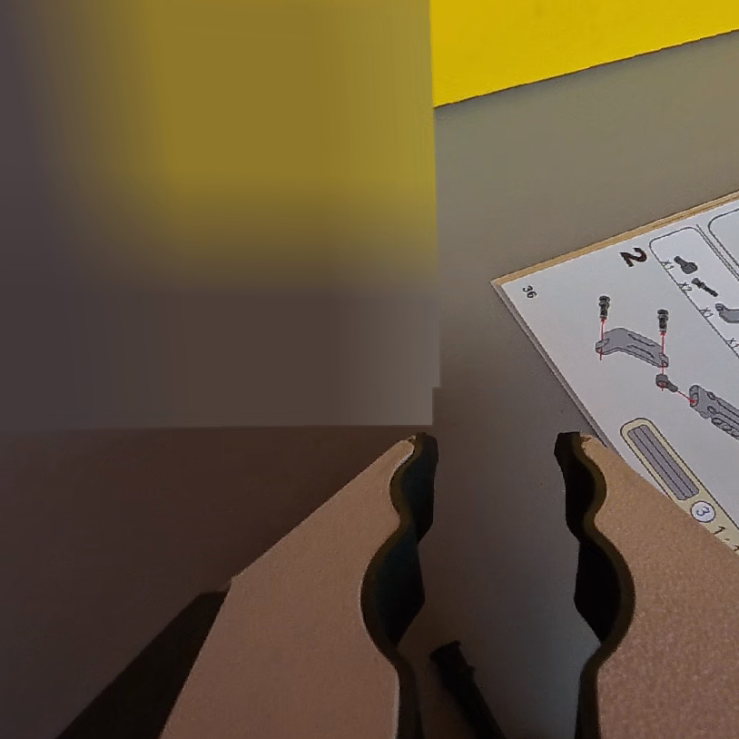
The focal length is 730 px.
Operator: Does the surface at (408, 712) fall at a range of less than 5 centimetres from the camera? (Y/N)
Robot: N.
